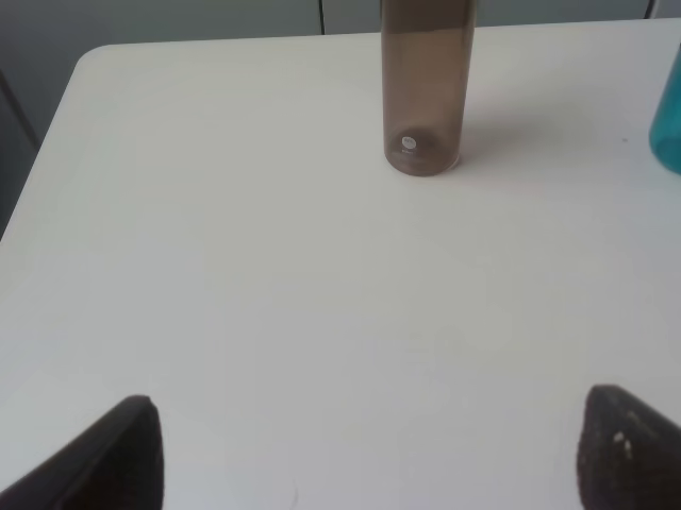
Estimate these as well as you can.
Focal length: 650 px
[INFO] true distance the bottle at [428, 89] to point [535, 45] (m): 0.217
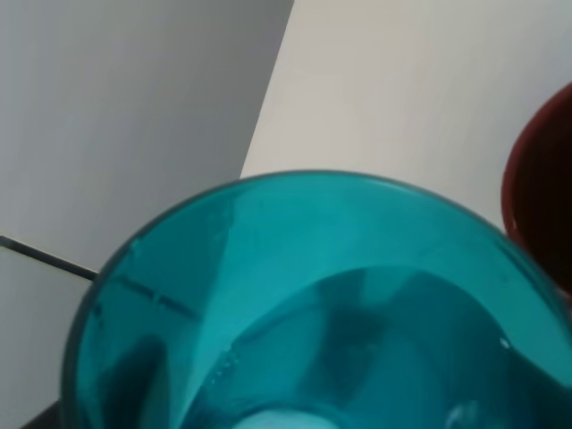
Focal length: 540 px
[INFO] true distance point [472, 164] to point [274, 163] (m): 0.124
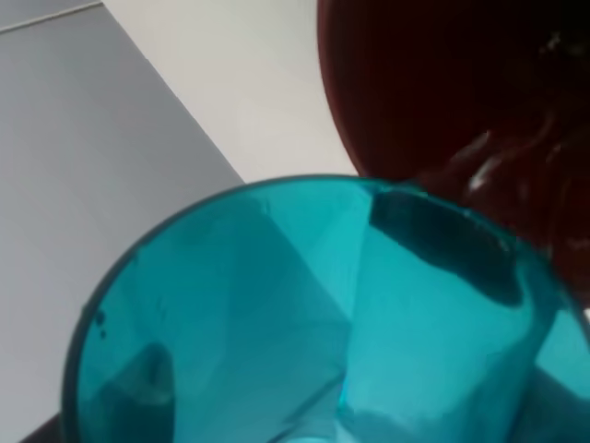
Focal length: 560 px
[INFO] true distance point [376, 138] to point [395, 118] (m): 0.009
